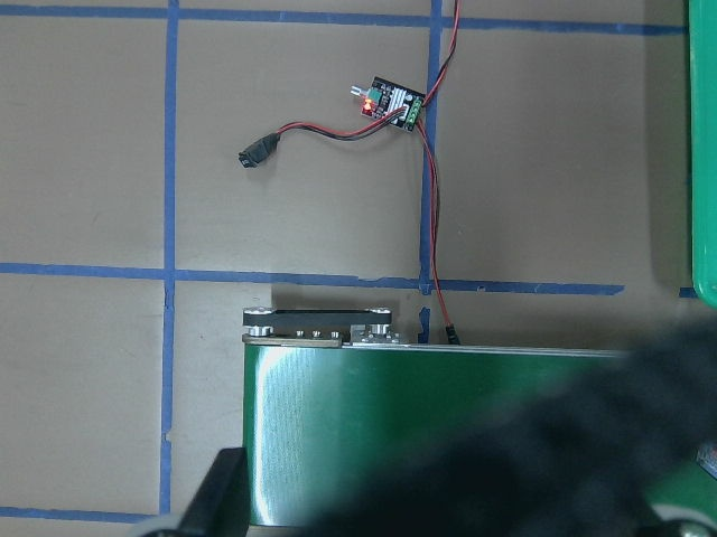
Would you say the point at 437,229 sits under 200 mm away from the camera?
no

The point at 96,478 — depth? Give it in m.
Measured from the camera, the point at 96,478 is 0.502 m away.

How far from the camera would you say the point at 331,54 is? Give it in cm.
The camera sees the point at 331,54 at a depth of 47.7 cm.

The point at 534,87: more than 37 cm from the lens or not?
yes

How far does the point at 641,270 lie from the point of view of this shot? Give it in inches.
The point at 641,270 sits 19.0 in from the camera.

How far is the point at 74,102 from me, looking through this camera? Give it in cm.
The distance between the lens and the point at 74,102 is 48.4 cm.

